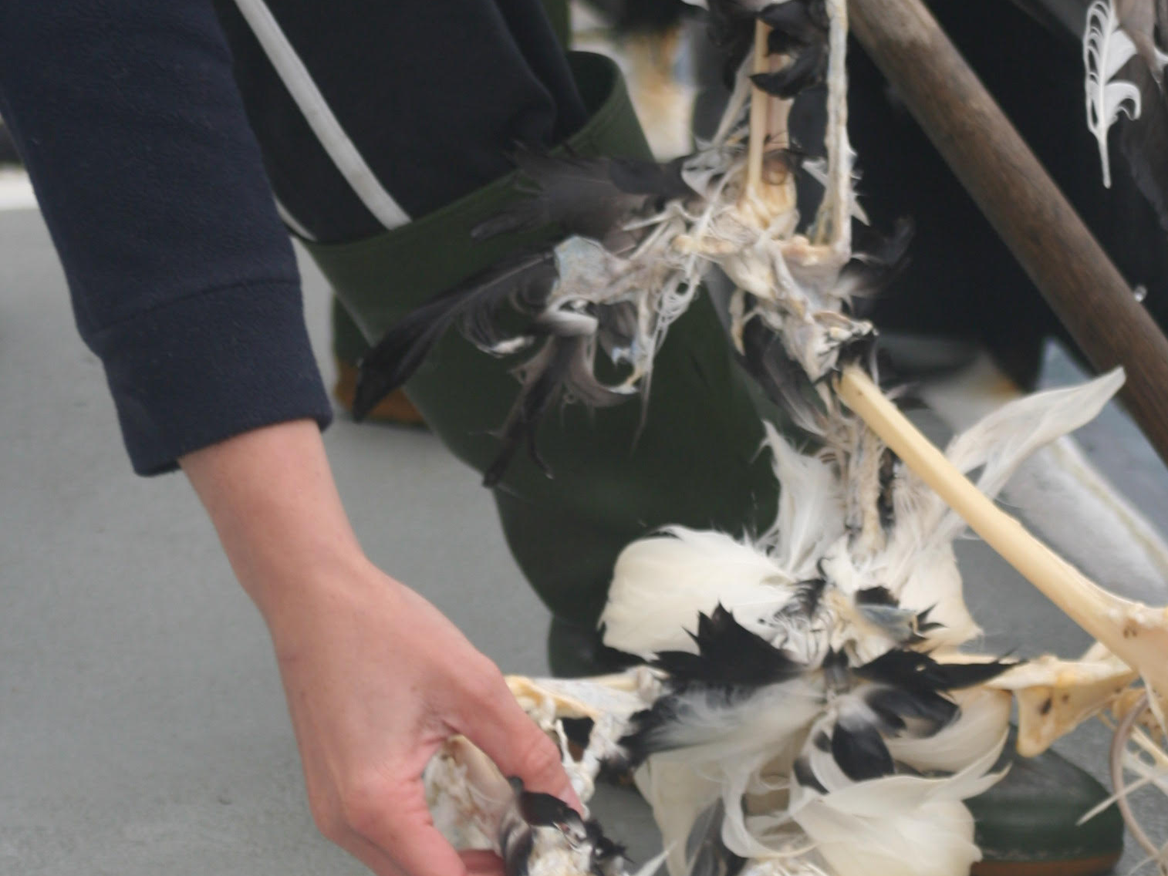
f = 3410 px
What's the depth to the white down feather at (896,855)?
5.7 ft.

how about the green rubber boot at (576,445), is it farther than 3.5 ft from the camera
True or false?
True.

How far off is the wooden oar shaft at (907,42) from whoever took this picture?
6.3 ft.

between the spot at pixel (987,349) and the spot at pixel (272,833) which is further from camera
The spot at pixel (987,349).

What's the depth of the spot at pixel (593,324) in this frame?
5.6 ft.

